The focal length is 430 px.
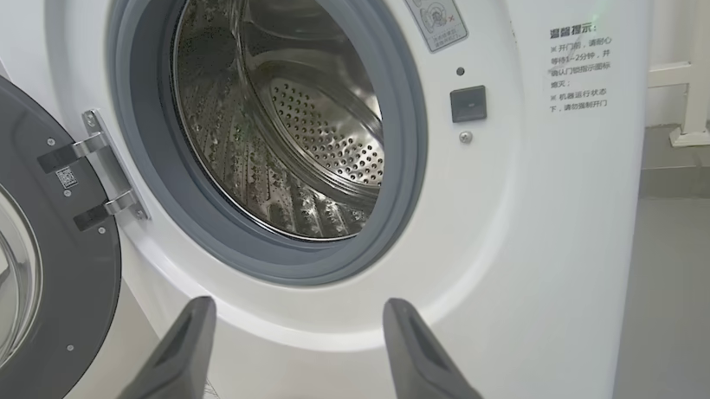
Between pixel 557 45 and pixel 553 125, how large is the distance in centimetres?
4.3

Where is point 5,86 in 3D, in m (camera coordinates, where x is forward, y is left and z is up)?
(0.365, 0.332, 0.111)

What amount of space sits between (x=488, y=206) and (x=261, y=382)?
1.267 ft

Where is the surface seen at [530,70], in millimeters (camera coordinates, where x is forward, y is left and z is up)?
(255, -93, 69)

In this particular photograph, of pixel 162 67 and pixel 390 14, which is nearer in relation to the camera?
pixel 390 14

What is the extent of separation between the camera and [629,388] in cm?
57.5

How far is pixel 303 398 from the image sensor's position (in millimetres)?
514

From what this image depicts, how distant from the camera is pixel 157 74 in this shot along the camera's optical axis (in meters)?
0.429

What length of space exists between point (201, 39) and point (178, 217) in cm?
21.6

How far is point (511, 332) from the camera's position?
34.4 cm

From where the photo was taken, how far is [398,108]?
0.309 metres

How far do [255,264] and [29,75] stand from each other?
1.060 ft

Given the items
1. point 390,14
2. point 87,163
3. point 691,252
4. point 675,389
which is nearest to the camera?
point 390,14

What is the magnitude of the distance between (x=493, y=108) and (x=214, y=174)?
333mm

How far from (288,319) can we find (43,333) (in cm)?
27.2

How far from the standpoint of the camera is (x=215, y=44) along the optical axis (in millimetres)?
547

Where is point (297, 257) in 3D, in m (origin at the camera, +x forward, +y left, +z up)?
(0.438, 0.060, -0.061)

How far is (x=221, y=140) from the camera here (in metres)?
0.551

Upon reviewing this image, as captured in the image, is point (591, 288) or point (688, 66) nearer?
point (591, 288)

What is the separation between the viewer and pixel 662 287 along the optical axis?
28.29 inches

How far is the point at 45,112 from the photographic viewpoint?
39.7 cm

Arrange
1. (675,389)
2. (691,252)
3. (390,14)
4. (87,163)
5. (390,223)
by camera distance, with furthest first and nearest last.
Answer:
(691,252) → (675,389) → (87,163) → (390,223) → (390,14)

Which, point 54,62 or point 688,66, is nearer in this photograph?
point 54,62
